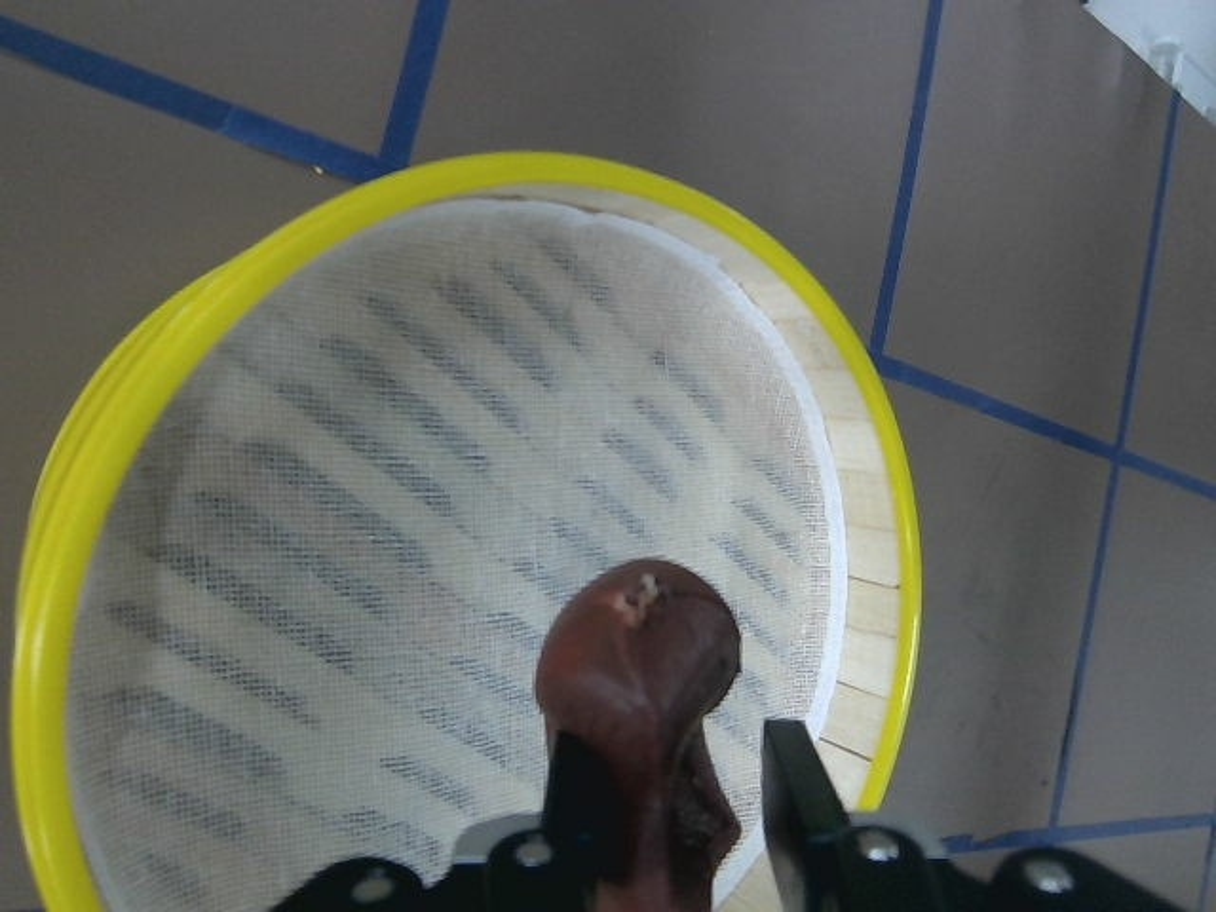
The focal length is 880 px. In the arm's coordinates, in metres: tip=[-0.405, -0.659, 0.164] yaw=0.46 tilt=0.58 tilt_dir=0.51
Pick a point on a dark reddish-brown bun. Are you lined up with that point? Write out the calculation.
Dark reddish-brown bun: at (637, 694)
Where the gripper would land: (681, 774)
Gap right in the picture ≈ -0.018 m
Gap up in the picture ≈ 0.022 m
Picture right, in the arm's axes = (cos(yaw), sin(yaw)) = (cos(0.46), sin(0.46)) = (0.896, 0.444)
Picture up, in the arm's axes = (-sin(yaw), cos(yaw)) = (-0.444, 0.896)
Move = gap right * picture right + gap up * picture up = -0.018 * (0.896, 0.444) + 0.022 * (-0.444, 0.896) = (-0.026, 0.012) m
Goal = tip + move = (-0.405, -0.659) + (-0.026, 0.012) = (-0.431, -0.647) m
Length of the move = sqrt((-0.026)^2 + 0.012^2) = 0.029 m
Lined up (within 0.02 m)? 0.029 >= 0.02, so no
